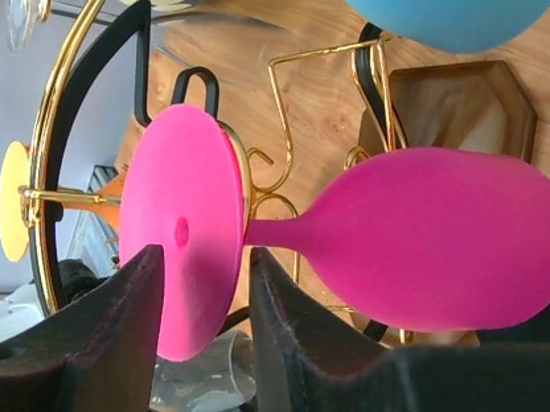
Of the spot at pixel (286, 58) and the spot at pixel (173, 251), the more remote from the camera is the spot at pixel (286, 58).
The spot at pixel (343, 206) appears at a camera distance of one hundred eighty-eight millimetres.
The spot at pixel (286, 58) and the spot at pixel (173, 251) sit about four hundred eleven millimetres from each other.
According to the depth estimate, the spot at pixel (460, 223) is one hundred ninety millimetres from the camera.
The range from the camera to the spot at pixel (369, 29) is three hundred forty-one millimetres.
